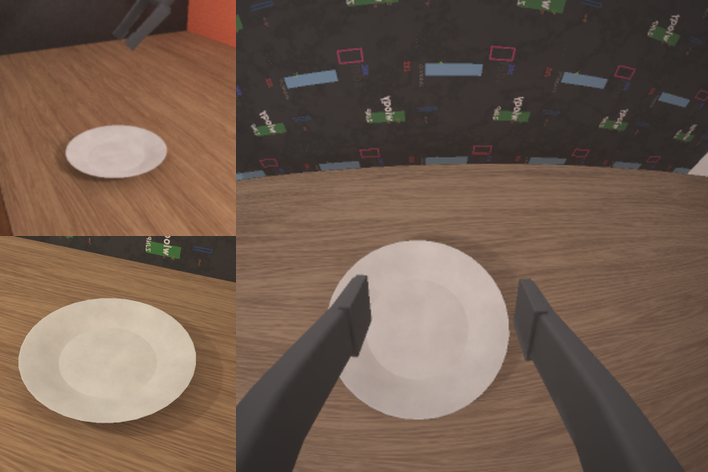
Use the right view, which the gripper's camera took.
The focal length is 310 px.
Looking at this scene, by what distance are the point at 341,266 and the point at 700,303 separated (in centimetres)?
64.5

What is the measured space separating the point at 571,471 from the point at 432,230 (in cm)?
42.2

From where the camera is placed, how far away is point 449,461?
327 mm

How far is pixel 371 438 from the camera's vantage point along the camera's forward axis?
327 millimetres

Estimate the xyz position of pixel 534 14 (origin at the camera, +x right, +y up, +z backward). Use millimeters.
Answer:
(131, 427, -483)

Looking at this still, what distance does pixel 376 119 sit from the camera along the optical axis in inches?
27.27

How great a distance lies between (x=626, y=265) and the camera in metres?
0.489

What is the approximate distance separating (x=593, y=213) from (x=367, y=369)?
44.4cm

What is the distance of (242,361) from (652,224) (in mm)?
745

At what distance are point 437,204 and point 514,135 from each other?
0.422 meters

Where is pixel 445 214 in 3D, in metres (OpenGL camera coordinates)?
(-0.042, 0.034, -0.486)

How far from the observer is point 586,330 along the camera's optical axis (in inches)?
16.97

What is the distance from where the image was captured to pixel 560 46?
0.556 meters

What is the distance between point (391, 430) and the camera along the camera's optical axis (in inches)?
13.23

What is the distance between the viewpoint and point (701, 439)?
1.179 ft

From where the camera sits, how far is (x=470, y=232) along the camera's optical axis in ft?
1.566

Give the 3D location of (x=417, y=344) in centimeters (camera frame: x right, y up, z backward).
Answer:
(-7.1, -14.4, -38.9)
